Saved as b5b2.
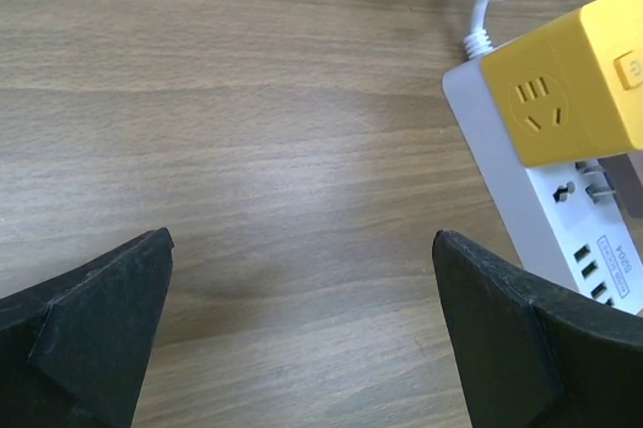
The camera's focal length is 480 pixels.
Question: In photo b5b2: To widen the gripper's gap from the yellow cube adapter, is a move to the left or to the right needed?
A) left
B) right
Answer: A

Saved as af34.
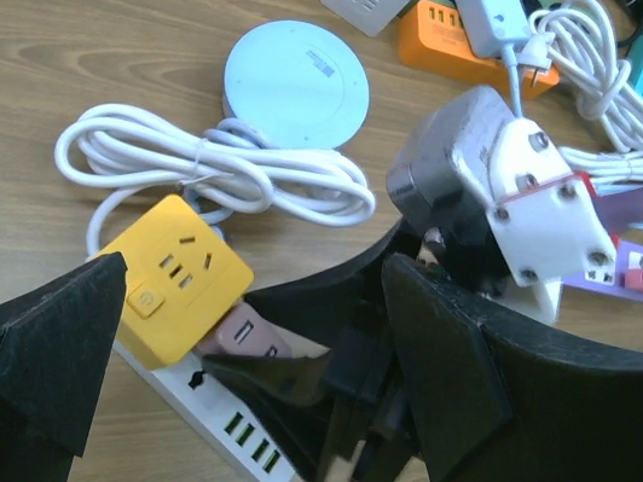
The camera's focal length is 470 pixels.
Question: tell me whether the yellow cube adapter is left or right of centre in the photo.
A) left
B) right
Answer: A

